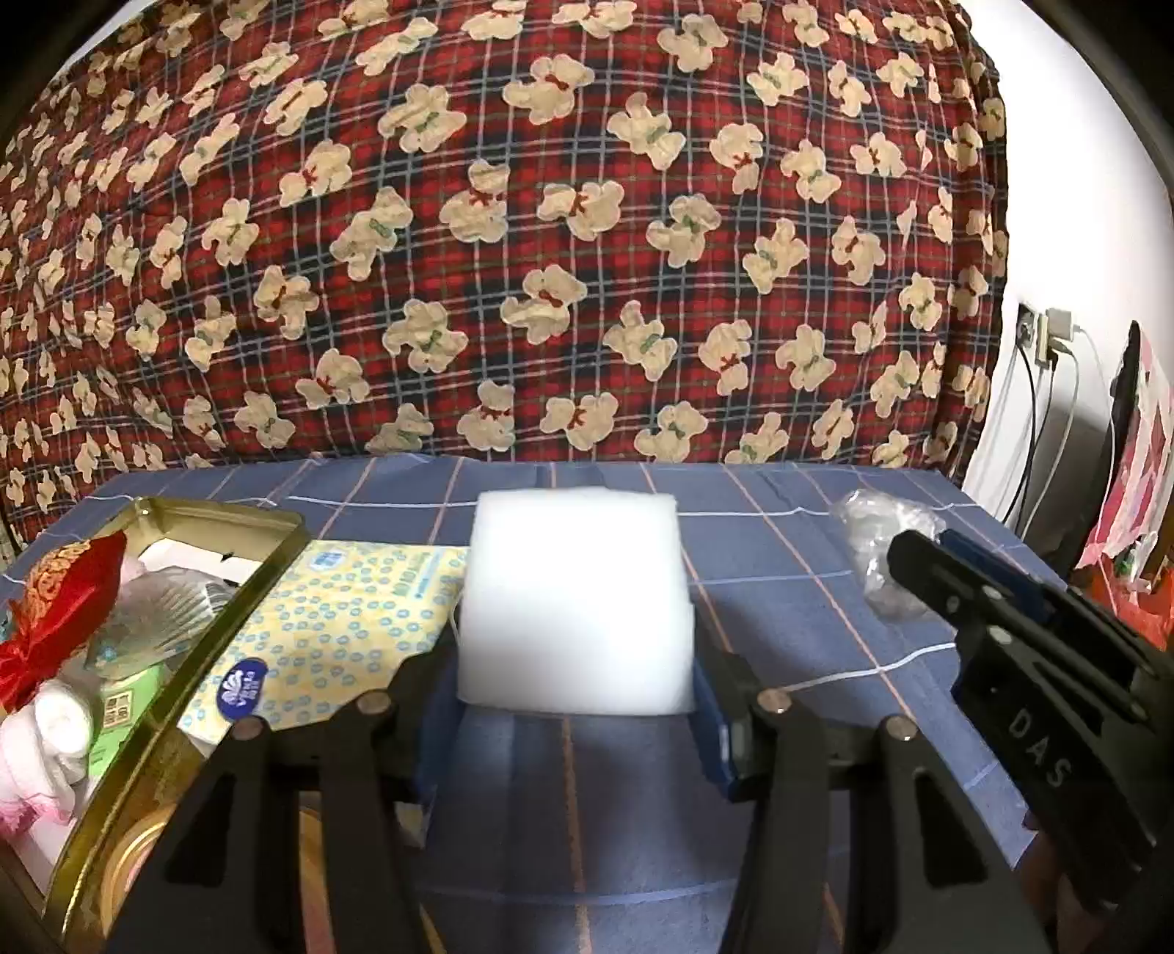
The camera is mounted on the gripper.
Using the wrist camera's axes, express the position of the white foam block at <577, 610> relative to the blue checked cloth at <585, 836> as left/right, up/down and forward/back distances.
Answer: left 0.1 inches / up 3.8 inches / back 1.2 inches
From what you can see, is the white foam block at <577, 610> too wide to fit between fingers opened to 5 inches?
Answer: no
